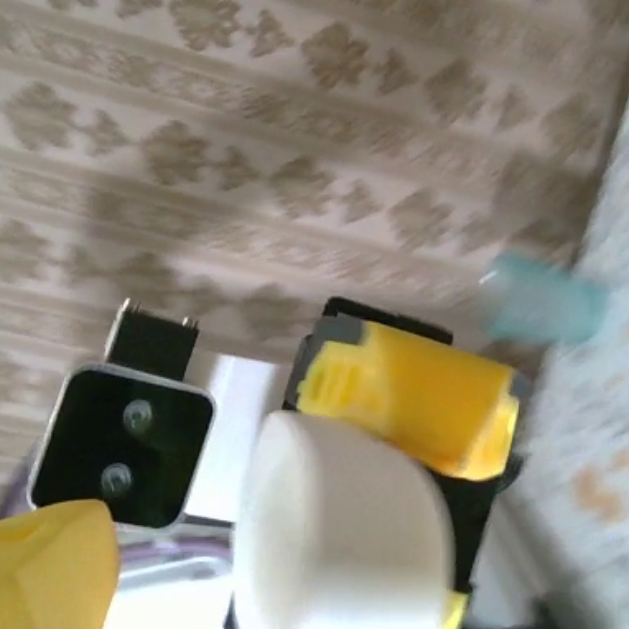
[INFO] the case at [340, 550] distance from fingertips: 9 millimetres
